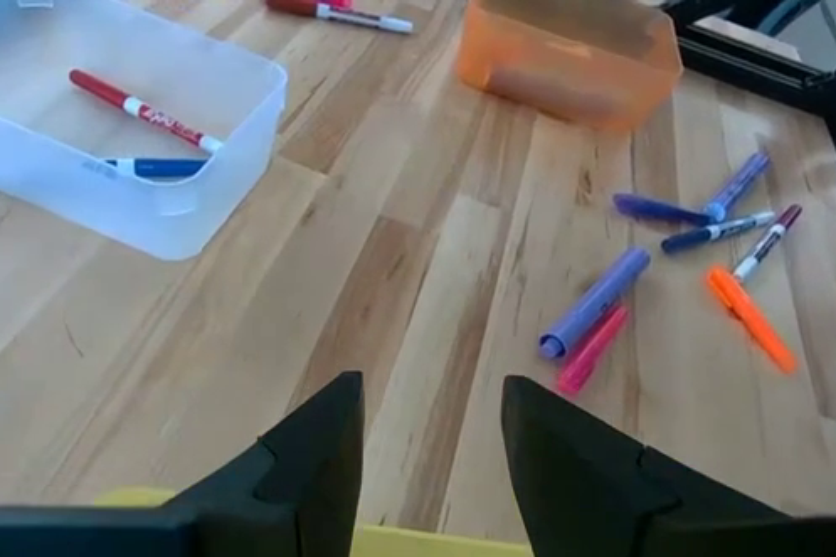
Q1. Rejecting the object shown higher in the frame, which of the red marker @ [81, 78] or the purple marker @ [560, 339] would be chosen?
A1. the purple marker

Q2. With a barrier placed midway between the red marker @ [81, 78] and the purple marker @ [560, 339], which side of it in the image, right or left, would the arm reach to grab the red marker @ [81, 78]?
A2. left

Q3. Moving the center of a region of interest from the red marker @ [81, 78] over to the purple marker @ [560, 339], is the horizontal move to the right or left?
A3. right

